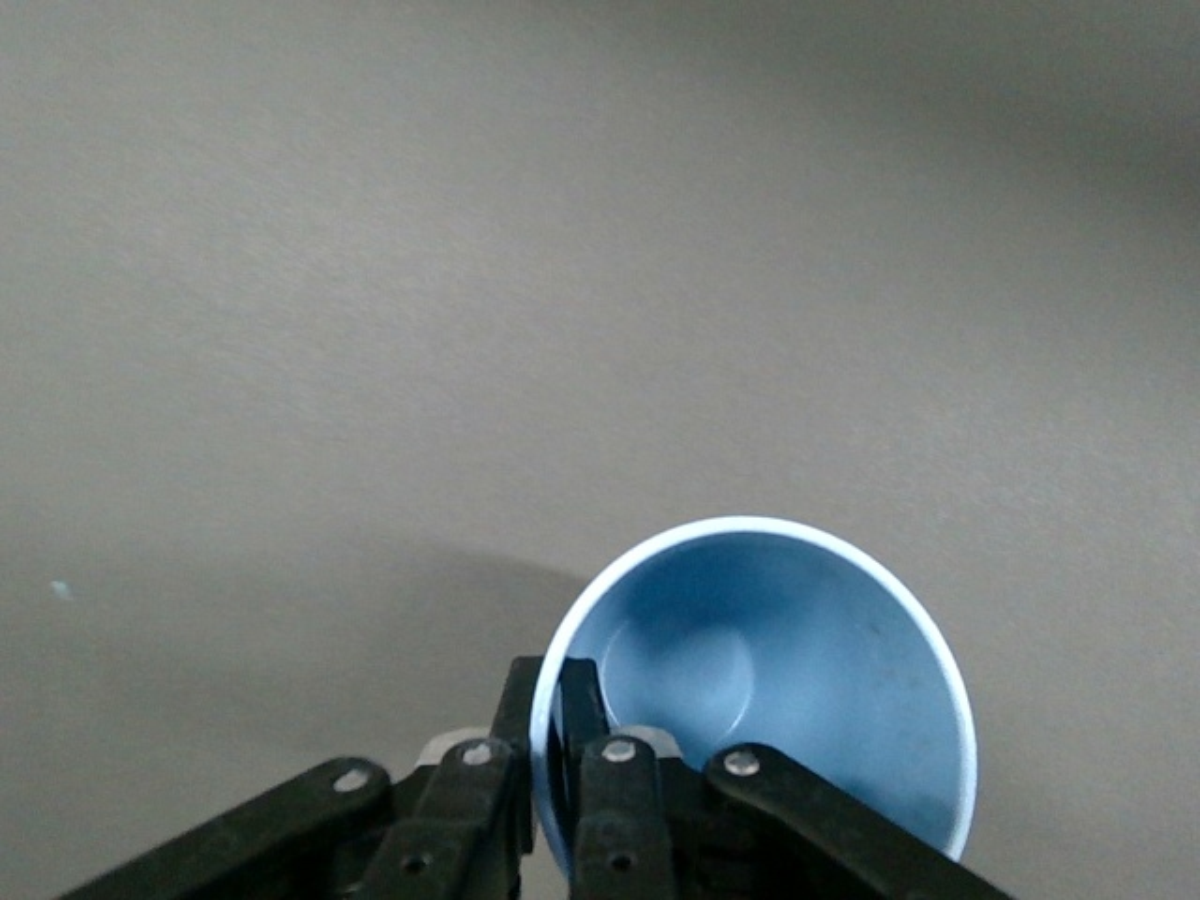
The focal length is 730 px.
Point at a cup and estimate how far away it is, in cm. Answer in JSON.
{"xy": [788, 677], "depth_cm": 19.4}
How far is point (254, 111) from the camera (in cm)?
28.6
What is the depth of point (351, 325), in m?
0.279
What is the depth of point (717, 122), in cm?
28.9
